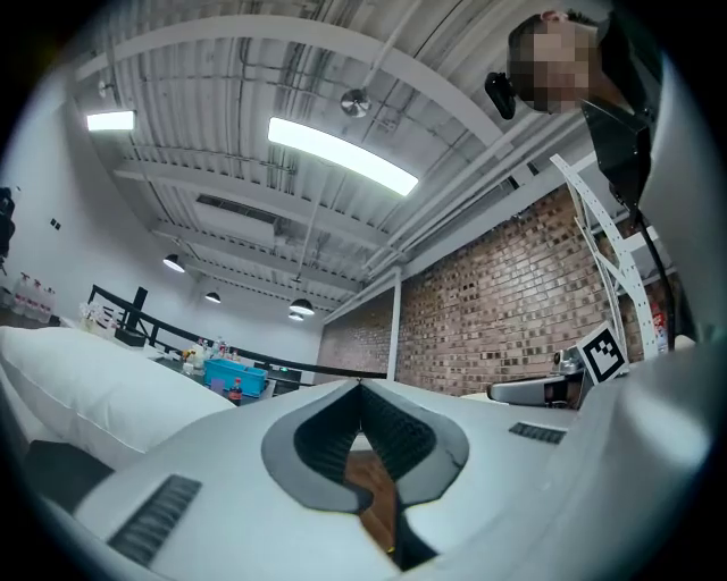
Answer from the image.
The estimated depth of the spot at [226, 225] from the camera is 2.26m.
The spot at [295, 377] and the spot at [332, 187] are 6.78m apart.
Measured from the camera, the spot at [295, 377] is 6.15m away.
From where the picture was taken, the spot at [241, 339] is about 4.18m away.
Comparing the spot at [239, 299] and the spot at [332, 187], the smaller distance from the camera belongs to the spot at [332, 187].
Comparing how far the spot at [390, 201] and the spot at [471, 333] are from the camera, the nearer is the spot at [471, 333].
